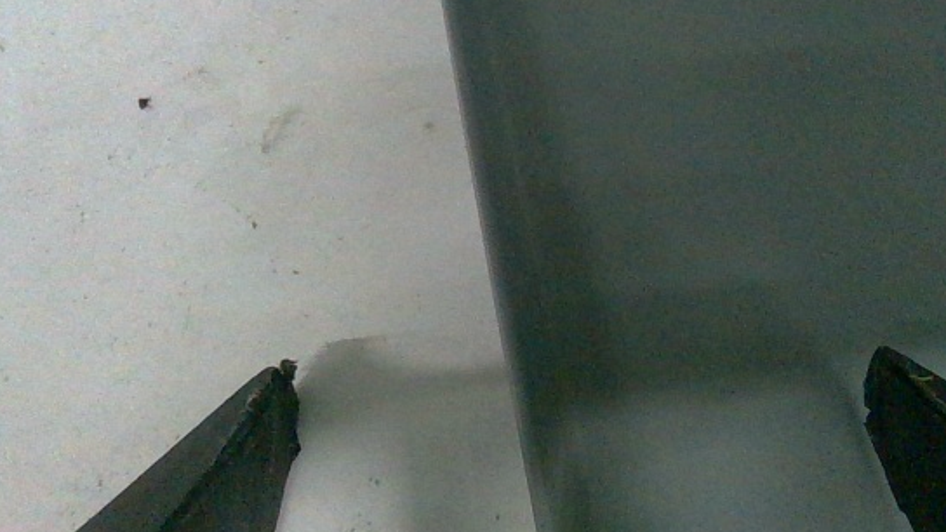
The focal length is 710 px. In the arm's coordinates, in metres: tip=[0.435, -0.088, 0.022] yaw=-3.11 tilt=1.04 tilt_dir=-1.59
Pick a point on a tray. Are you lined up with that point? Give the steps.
Tray: pixel (760, 105)
Where the gripper would land, going straight down: (566, 394)
Offset right in the picture: about 0.043 m
Offset up in the picture: about 0.058 m
Picture right, in the arm's axes = (cos(yaw), sin(yaw)) = (cos(-3.11), sin(-3.11)) = (-1.000, -0.032)
Picture up, in the arm's axes = (-sin(yaw), cos(yaw)) = (0.032, -1.000)
Move = offset right * picture right + offset up * picture up = 0.043 * (-1.000, -0.032) + 0.058 * (0.032, -1.000) = (-0.041, -0.059) m
Goal = tip + move = (0.435, -0.088) + (-0.041, -0.059) = (0.394, -0.147) m
Distance to move = sqrt((-0.041)^2 + (-0.059)^2) = 0.072 m
Lined up (within 0.02 m)? 0.072 >= 0.02, so no
